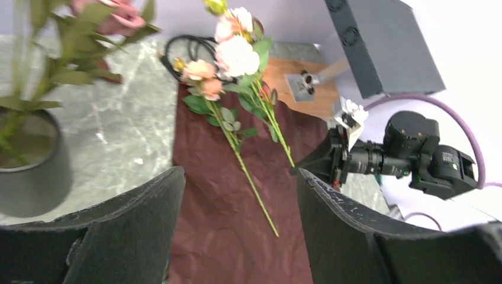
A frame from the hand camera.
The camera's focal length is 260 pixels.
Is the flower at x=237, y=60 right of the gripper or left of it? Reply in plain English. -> Looks like left.
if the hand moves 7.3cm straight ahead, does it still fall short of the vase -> nope
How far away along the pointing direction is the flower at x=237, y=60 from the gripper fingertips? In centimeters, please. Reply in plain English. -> Roughly 24.0cm ahead of the tips.
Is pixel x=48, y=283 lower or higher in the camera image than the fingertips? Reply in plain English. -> In the camera image, pixel x=48, y=283 appears lower than the fingertips.
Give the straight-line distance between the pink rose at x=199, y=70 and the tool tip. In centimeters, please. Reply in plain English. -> I estimate 44.0cm.
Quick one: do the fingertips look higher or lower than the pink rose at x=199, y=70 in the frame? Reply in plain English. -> The fingertips are lower in the frame.
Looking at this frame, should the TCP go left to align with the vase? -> yep
